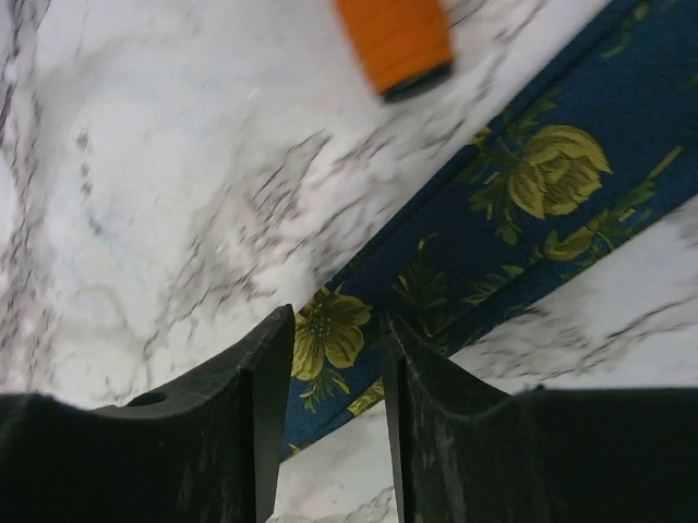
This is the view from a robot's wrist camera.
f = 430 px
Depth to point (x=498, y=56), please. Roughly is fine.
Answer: ~12 centimeters
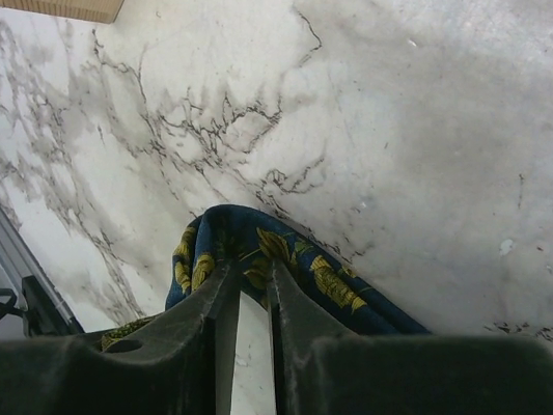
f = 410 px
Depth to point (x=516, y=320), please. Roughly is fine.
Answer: ~10 centimeters
